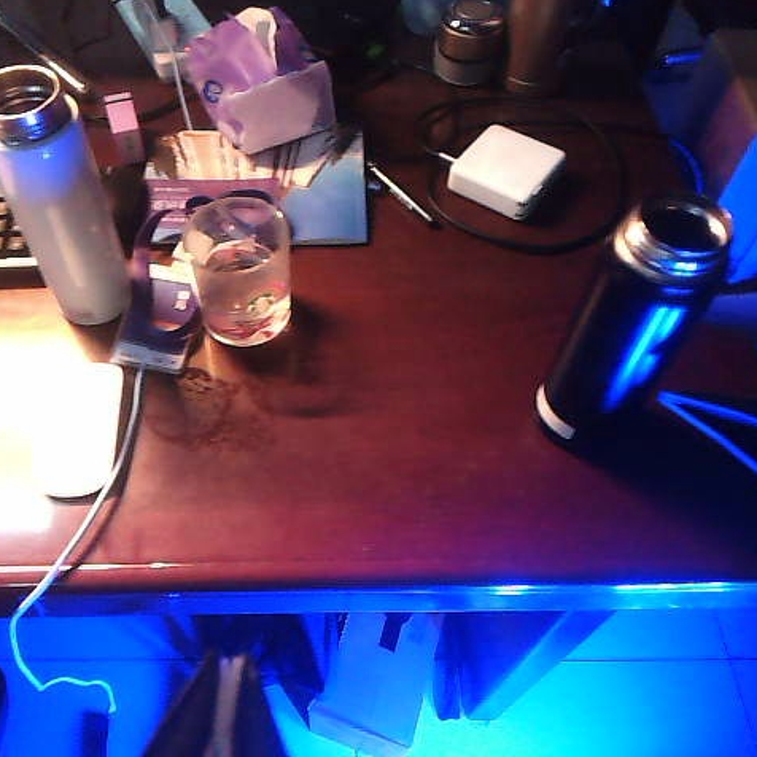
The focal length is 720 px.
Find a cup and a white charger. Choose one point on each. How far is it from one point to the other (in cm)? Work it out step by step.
Cup: at (234, 236), depth: about 53.4 cm
White charger: at (506, 167), depth: about 65.1 cm
Offset in the image plane: about 24.9 cm
Depth offset = 65.1 - 53.4 = 11.7 cm
Total distance = sqrt(offset in the image plane^2 + depth offset^2) = sqrt(24.9^2 + 11.7^2) = 27.5 cm
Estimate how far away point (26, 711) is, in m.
1.227
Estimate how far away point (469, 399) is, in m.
0.549
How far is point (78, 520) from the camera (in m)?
0.503
